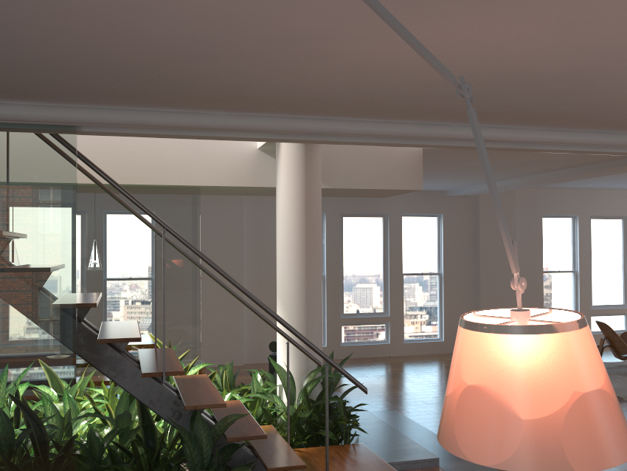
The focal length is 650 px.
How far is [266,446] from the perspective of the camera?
11.6ft

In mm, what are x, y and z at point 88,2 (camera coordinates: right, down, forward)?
(-535, -555, 1549)

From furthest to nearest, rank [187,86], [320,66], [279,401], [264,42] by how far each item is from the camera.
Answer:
[279,401] → [187,86] → [320,66] → [264,42]

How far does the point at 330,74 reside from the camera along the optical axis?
2.21 m

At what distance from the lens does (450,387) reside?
1248 millimetres

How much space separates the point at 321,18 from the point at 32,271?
5.56 feet

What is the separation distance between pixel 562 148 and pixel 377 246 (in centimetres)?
733

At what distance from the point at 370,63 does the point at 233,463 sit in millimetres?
2245

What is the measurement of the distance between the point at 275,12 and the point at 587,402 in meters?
1.13

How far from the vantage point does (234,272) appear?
32.5 feet

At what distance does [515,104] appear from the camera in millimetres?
2713

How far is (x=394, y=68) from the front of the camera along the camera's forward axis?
215cm

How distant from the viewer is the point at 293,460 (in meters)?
3.31

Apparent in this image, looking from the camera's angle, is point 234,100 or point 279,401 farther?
point 279,401

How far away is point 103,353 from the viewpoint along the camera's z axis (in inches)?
127

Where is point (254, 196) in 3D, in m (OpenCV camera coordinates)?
(-0.91, -0.60, 10.14)

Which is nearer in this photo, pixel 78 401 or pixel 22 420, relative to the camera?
pixel 22 420

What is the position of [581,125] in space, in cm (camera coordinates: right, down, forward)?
(129, -53, 319)

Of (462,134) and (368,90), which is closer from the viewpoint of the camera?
(368,90)

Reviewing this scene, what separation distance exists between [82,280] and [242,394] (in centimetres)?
161

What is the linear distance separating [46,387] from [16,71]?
1295 mm

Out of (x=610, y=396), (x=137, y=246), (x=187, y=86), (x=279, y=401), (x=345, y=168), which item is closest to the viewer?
(x=610, y=396)

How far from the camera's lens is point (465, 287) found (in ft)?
36.5
